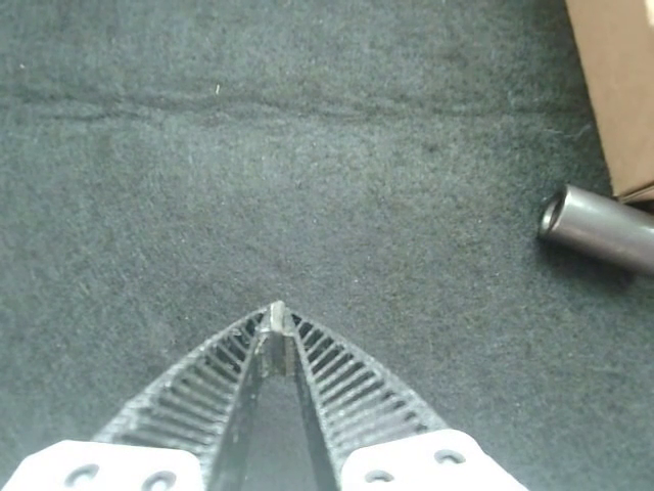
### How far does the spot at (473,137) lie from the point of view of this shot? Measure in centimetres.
14.4 centimetres.

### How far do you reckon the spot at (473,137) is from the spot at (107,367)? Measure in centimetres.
12.7 centimetres.

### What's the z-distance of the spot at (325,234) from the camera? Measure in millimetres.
137 millimetres.

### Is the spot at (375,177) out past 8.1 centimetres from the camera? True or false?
True.

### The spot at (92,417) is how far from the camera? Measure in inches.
5.0 inches.

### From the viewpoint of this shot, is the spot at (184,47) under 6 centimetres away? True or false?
False.

